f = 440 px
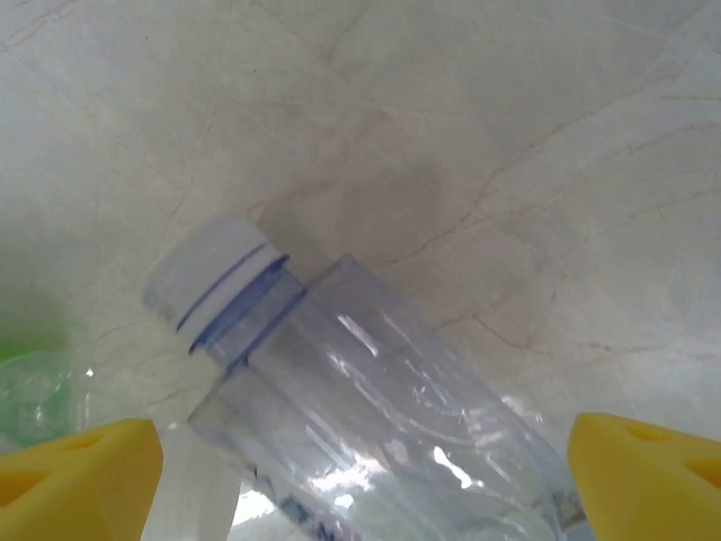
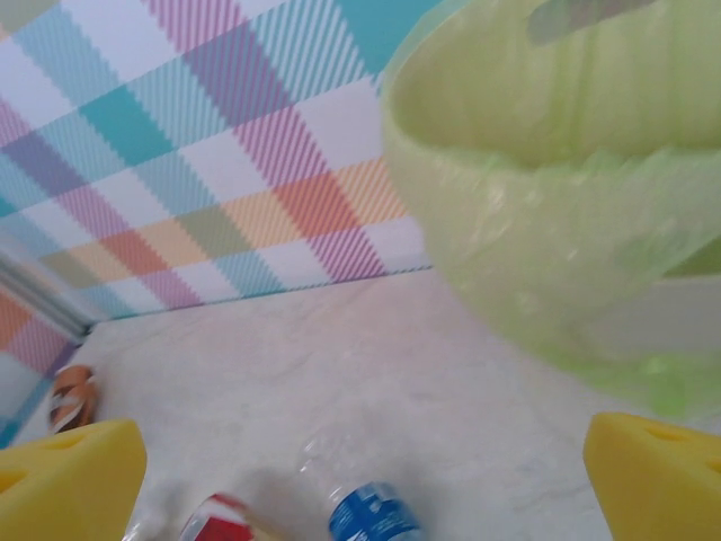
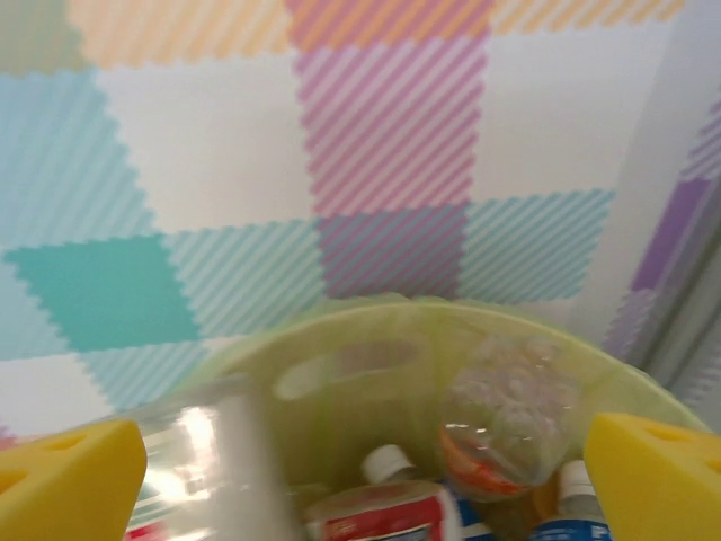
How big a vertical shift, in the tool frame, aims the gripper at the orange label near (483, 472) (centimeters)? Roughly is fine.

13cm down

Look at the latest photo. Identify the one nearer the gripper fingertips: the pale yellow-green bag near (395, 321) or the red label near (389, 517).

the red label

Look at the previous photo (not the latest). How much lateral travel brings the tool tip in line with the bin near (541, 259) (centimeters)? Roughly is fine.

7cm to the right

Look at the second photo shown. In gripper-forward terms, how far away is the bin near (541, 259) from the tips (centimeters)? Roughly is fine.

8cm

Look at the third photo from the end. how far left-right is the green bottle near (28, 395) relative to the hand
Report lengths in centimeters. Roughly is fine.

11cm to the left

